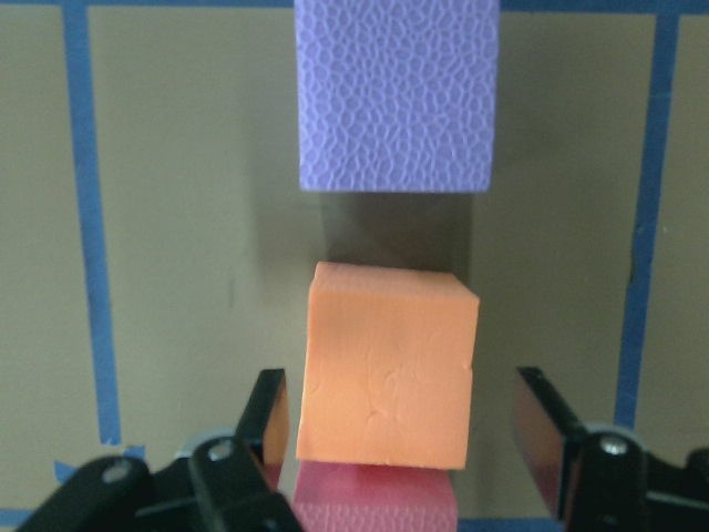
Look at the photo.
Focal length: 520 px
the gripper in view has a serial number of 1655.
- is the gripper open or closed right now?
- open
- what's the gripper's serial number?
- it's 1655
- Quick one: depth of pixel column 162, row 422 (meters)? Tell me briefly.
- Its depth is about 0.237 metres.
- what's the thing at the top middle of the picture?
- it's a purple block with a bumpy, pebbled texture.
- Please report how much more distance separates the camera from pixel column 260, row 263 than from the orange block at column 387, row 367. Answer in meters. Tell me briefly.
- 0.042 metres farther.
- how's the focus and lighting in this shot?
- it's a bit soft and grainy, with fairly dim, even lighting.
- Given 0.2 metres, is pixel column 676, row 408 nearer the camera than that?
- No.
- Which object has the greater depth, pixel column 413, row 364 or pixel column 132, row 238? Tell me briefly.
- The farther one is pixel column 132, row 238.
